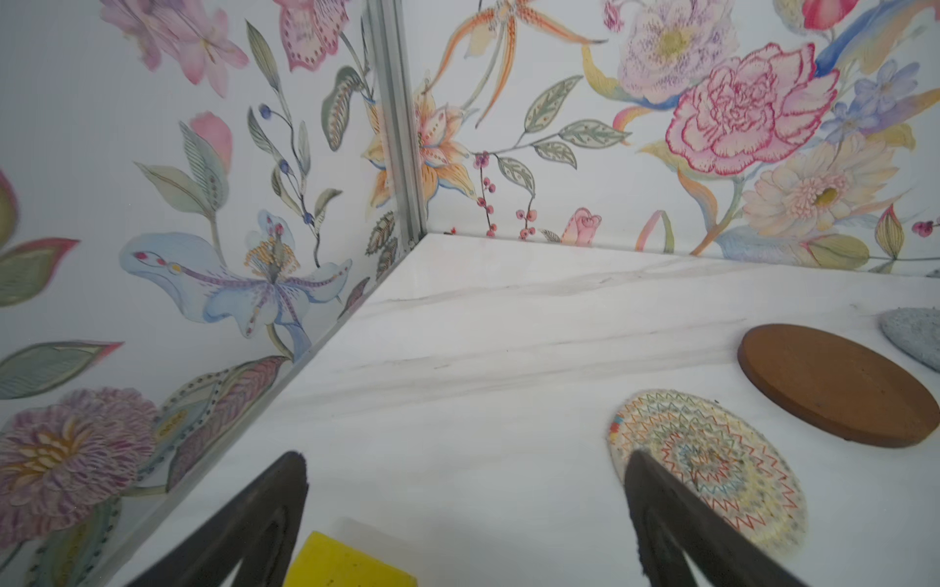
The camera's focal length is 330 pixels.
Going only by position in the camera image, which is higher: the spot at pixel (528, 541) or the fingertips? The fingertips.
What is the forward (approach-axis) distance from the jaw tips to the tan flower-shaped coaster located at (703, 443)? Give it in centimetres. 8.9 centimetres.
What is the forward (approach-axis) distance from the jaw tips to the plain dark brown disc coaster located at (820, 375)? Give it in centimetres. 13.3 centimetres.
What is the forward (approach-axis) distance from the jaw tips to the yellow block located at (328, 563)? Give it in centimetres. 2.1 centimetres.
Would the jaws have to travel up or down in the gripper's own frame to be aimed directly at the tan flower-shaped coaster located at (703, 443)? Down.
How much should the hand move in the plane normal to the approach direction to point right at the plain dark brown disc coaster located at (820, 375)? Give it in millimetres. 272 millimetres to the right, 83 millimetres down.
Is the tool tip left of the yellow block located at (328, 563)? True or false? False.
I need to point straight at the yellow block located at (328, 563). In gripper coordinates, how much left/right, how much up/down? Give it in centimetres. 6.5 centimetres to the left, 9.2 centimetres down.
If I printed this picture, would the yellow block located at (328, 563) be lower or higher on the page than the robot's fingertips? Lower.
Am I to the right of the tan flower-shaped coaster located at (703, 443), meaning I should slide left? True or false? False.
